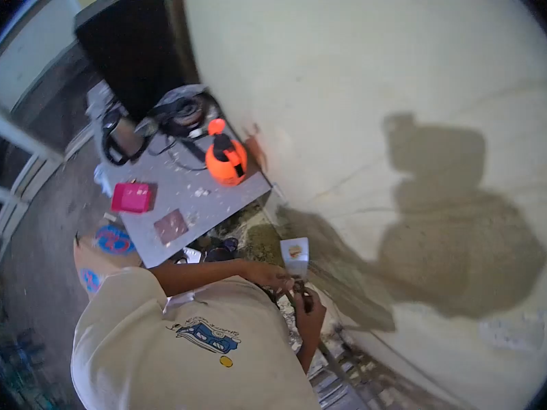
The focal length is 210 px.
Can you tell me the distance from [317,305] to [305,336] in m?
0.080

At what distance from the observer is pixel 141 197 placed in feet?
2.374

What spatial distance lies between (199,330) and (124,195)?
0.796 metres

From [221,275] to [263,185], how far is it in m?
0.481

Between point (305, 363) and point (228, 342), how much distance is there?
30.5cm

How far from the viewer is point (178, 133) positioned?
0.793m

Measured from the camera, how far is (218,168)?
2.148 ft

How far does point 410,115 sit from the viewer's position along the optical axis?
17.8cm

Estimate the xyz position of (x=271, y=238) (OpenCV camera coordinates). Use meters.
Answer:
(-0.016, 0.225, 1.412)

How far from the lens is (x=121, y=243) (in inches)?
30.20

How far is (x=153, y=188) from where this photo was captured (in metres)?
0.738

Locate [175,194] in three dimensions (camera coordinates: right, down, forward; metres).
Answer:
(-0.390, -0.041, 0.769)

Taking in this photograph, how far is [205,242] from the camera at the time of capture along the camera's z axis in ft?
4.200

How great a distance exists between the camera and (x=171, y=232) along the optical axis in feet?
2.431

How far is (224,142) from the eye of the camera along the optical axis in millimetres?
534

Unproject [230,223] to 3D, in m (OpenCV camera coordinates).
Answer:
(-0.294, 0.128, 1.399)

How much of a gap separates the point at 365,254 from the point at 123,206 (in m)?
0.896
